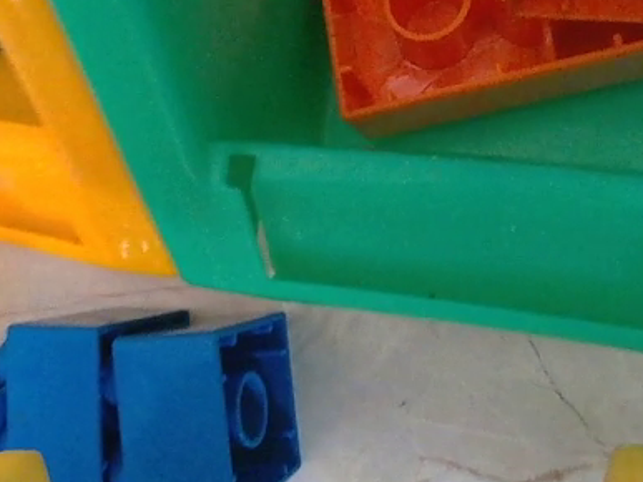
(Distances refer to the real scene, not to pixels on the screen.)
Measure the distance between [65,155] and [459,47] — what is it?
6.0 centimetres

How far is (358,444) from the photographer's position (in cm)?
12.7

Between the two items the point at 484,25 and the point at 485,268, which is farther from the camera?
the point at 484,25

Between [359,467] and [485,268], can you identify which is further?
[359,467]

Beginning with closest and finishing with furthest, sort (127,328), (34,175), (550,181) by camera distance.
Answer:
(550,181) → (34,175) → (127,328)

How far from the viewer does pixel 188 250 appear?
90 millimetres

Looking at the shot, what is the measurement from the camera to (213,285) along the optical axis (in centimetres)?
9.6

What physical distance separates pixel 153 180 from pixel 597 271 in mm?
53

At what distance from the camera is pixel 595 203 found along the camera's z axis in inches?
2.76

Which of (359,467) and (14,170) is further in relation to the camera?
(359,467)

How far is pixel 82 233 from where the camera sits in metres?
0.098

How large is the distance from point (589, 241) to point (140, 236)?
61 mm

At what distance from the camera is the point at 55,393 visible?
110mm

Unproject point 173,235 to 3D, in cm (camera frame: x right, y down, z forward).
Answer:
(-2.0, -0.1, 8.9)

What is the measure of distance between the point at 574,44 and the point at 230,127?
5.3 centimetres

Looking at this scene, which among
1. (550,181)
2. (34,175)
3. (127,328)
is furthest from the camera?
(127,328)

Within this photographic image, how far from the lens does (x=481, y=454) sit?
120 mm

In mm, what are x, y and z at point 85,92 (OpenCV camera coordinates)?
(-27, -17, 74)

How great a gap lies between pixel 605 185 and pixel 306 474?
3.39 inches

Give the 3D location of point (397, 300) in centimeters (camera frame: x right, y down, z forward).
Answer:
(1.0, 0.7, 8.3)

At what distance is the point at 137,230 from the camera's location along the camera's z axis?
94 mm

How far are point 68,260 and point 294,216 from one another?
0.277 feet

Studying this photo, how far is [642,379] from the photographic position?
0.112 metres
